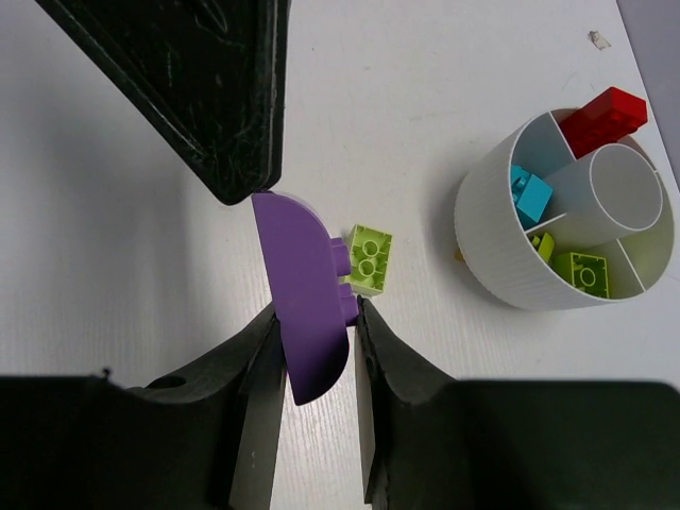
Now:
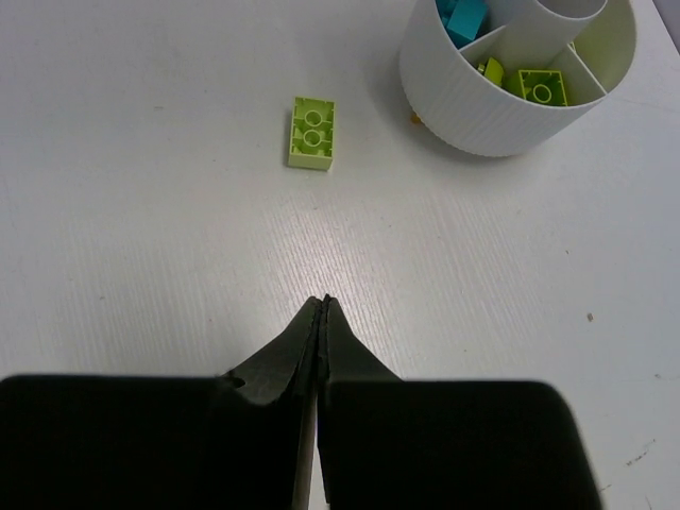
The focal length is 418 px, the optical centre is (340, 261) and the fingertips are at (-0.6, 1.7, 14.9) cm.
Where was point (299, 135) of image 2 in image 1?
[356, 263]
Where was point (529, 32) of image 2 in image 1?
[587, 225]
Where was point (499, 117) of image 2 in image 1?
[540, 287]
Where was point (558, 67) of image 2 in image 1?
[604, 253]
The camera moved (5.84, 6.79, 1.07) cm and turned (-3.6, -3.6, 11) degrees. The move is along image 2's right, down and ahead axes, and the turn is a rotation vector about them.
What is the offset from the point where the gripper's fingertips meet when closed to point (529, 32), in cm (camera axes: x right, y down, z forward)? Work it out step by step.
Match in image 1: (587, 225)
Lens distortion: small
With the camera's turn undone = (587, 225) rotated by (3.6, 3.6, -11) degrees = (612, 145)
Shift in y = 145 - 32 = 113 px
Pixels from centre = 145 - 261 = -116 px
Depth = (focal length · move down - pixels from centre · move ahead) / shift = (418 · 6.79 - (-116) · 1.07) / 113 = (2838.22 - (-124.12)) / 113 = 2962.34 / 113 = 26.2 cm
Right of the camera ≈ 12.1 cm
Down from the camera ≈ -14.6 cm
Offset = (right, down, depth) - fingertips = (12.1, -14.6, 26.2) - (-0.6, 1.7, 14.9) = (12.7, -16.3, 11.3) cm
Between the fingers? no
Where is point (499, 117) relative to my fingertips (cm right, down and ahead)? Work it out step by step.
Match in image 1: (540, 287)
Lens distortion: small
With the camera's turn undone = (540, 287) rotated by (3.6, 3.6, -11) degrees = (572, 219)
Shift in y = 219 - 117 = 102 px
Pixels from centre = 219 - 261 = -42 px
Depth = (focal length · move down - pixels from centre · move ahead) / shift = (418 · 6.79 - (-42) · 1.07) / 102 = (2838.22 - (-44.94)) / 102 = 2883.16 / 102 = 28.3 cm
Right of the camera ≈ 10.9 cm
Down from the camera ≈ -9.8 cm
Offset = (right, down, depth) - fingertips = (10.9, -9.8, 28.3) - (-0.6, 1.7, 14.9) = (11.5, -11.5, 13.4) cm
Between the fingers? no
